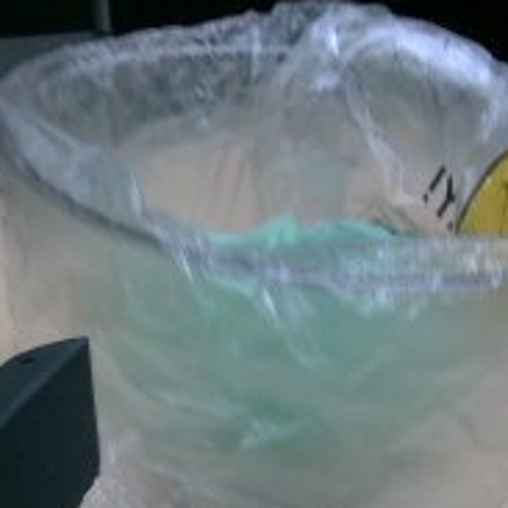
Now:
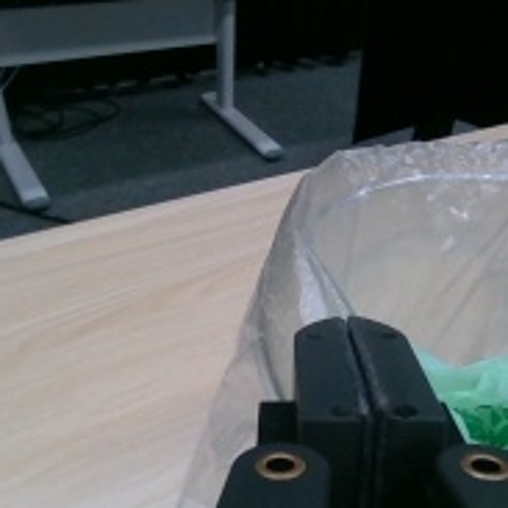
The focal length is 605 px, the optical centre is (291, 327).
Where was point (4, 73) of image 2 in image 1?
out of view
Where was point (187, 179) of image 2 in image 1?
hidden
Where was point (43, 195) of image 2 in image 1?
out of view
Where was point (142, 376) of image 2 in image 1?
out of view
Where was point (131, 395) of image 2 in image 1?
out of view
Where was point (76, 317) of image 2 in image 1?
out of view
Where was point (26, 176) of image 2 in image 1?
out of view
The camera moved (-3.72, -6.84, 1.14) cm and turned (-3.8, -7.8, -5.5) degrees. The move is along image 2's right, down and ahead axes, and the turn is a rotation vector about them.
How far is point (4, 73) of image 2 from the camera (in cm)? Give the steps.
Match in image 1: out of view, so can't triangulate
Depth: about 197.5 cm
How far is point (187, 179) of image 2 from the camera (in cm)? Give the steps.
Match in image 1: hidden, so can't triangulate
Depth: about 182.7 cm
